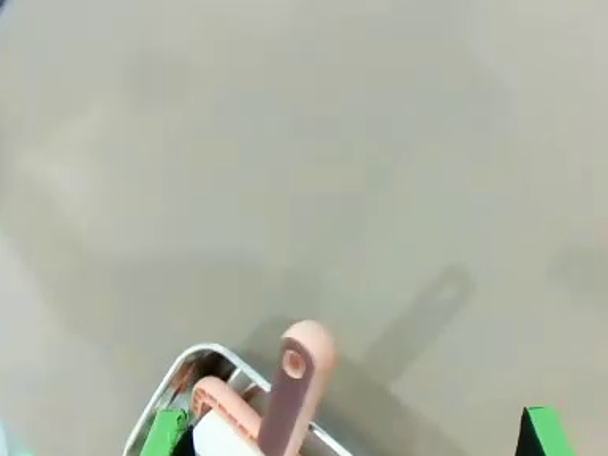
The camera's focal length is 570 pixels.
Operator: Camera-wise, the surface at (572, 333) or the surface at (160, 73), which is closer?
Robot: That's the surface at (572, 333).
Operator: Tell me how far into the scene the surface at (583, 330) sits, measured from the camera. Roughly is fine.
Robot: I'd say 30 centimeters.
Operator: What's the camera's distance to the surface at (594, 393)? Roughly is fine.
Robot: 29 centimeters from the camera.
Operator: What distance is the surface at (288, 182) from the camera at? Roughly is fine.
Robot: Close to 39 centimeters.
